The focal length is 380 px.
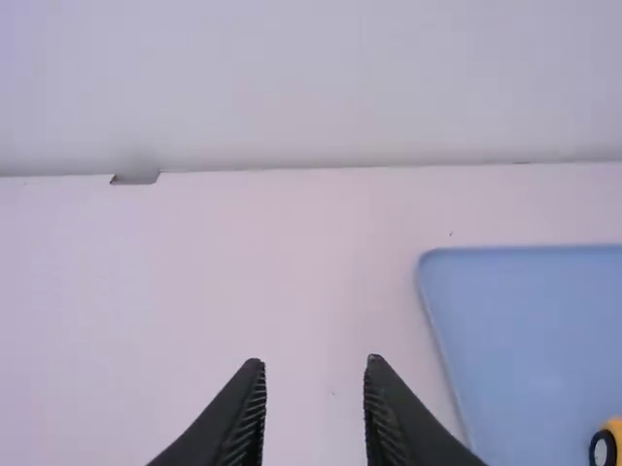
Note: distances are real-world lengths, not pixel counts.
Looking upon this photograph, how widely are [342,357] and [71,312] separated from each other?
0.835 feet

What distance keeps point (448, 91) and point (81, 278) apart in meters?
0.50

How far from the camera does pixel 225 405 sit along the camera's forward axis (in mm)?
71

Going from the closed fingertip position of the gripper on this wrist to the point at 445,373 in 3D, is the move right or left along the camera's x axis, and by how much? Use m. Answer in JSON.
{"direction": "right", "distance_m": 0.105}

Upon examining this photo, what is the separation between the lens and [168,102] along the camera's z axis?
1.700ft

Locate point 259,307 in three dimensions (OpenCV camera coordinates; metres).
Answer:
(-0.049, 0.065, 0.357)

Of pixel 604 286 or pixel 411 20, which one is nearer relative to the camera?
pixel 604 286

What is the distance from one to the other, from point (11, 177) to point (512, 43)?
71.6 cm

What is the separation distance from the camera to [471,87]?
512 millimetres

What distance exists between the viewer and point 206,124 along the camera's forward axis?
538 millimetres

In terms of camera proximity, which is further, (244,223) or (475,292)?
(244,223)

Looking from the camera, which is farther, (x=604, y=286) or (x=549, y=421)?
(x=604, y=286)

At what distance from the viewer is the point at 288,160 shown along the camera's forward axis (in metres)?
0.57

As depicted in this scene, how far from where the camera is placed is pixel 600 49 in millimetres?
484

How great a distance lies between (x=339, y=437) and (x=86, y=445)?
0.576 ft

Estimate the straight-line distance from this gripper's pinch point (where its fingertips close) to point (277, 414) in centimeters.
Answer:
20.7

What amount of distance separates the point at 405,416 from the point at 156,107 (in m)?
0.55

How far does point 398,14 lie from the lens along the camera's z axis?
0.46 meters

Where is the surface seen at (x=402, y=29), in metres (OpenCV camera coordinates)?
(0.112, -0.257, 0.466)

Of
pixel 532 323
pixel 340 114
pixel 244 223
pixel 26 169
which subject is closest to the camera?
pixel 532 323

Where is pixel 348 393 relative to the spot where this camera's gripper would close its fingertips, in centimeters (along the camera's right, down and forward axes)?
(2.7, 8.4, 19.4)

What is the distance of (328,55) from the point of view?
0.48 meters

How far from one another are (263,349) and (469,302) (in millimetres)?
194

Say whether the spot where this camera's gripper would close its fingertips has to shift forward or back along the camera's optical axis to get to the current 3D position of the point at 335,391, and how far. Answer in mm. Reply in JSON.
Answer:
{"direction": "forward", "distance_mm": 196}

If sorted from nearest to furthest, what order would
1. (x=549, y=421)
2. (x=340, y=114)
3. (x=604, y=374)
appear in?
(x=549, y=421) → (x=604, y=374) → (x=340, y=114)

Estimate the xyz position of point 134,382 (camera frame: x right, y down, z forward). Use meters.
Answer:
(-0.140, 0.114, 0.298)

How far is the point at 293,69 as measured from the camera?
19.49 inches
